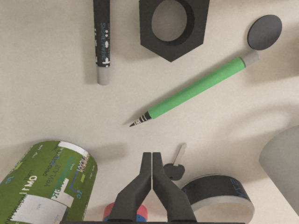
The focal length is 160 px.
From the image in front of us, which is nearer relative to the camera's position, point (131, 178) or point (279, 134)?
point (279, 134)

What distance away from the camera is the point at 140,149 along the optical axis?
0.570 ft

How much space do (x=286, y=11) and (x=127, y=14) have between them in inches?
4.22

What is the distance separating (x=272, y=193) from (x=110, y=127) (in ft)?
0.78

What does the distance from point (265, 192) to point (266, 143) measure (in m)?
0.10

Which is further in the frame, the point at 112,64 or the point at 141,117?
the point at 141,117

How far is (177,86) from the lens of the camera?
0.14m

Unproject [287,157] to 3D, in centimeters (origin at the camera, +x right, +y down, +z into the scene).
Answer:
(12.7, 4.2, 15.1)

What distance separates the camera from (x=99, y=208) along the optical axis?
23.2cm

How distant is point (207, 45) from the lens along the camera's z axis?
0.395ft

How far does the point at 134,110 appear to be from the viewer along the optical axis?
0.486 ft

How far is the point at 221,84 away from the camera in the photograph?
5.39 inches

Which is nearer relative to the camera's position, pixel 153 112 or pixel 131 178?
pixel 153 112

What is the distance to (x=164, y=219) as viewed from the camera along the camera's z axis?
25.3 cm

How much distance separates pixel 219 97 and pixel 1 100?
0.614 feet

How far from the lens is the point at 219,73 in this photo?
123 mm

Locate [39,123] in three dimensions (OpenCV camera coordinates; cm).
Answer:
(-10.3, 1.1, 15.3)
